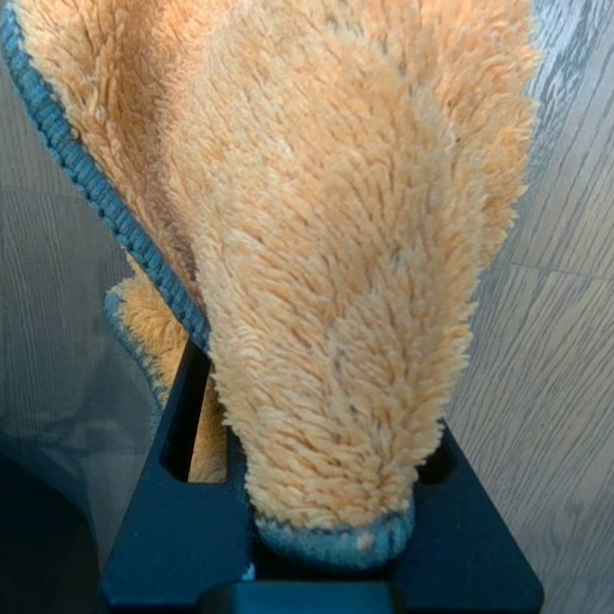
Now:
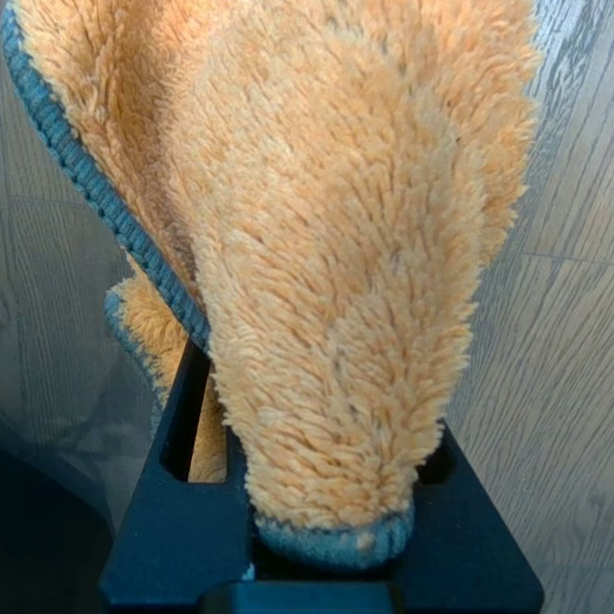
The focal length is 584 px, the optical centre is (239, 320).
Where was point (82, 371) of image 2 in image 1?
[67, 366]
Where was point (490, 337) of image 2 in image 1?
[476, 345]
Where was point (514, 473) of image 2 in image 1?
[494, 480]
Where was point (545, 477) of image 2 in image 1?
[524, 485]
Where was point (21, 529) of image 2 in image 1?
[0, 524]
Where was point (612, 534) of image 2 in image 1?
[587, 543]
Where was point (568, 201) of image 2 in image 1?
[556, 214]
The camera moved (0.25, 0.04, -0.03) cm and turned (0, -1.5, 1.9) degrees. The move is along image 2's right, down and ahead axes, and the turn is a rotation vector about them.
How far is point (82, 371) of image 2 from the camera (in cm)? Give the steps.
Same point in image 1: (67, 366)
Lens distortion: small
Without the rotation = (67, 366) rotated by (0, 1.5, -1.9) degrees = (85, 371)
Disparity in x = 85 - 82 = 3 px, too small to triangulate
Depth ≈ 47.8 cm
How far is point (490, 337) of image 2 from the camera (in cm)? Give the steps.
Same point in image 1: (476, 345)
Lens distortion: small
Without the rotation = (476, 345) rotated by (0, 1.5, -1.9) degrees = (495, 337)
Disparity in x = 495 - 490 = 5 px, too small to triangulate
Depth ≈ 42.0 cm
